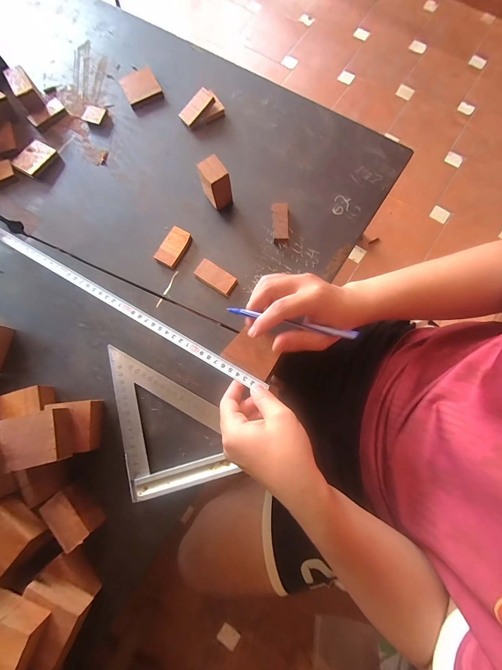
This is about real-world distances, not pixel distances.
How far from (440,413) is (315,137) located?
1.375ft

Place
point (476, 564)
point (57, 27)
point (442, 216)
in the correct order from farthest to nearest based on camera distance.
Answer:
point (442, 216)
point (57, 27)
point (476, 564)

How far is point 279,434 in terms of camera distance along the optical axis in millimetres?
264

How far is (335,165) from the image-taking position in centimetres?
42.6

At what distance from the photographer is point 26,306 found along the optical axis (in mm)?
396

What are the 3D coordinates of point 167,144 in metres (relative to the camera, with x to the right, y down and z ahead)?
(-0.128, -0.291, 0.439)

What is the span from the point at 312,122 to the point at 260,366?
0.381 metres

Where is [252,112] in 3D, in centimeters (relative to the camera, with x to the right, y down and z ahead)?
(0.2, -34.3, 44.2)

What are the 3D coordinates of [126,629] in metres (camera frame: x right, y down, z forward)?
(-0.413, 0.973, 0.949)

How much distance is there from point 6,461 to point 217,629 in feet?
3.877

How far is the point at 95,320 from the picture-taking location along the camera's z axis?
1.268 feet

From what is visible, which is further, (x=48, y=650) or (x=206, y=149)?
(x=206, y=149)

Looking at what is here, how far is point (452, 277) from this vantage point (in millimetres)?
345

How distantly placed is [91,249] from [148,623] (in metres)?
1.254

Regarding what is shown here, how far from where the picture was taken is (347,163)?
425 mm

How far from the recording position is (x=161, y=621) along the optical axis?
100.0 centimetres

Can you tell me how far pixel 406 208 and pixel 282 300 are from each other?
136.6 centimetres

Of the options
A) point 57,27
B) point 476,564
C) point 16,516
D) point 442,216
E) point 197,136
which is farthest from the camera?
point 442,216

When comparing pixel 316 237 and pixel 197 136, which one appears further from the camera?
pixel 197 136

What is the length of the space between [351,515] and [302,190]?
0.411 meters

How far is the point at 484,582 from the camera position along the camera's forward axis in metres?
0.233

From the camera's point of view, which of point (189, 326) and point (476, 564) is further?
point (189, 326)

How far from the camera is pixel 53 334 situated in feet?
1.260
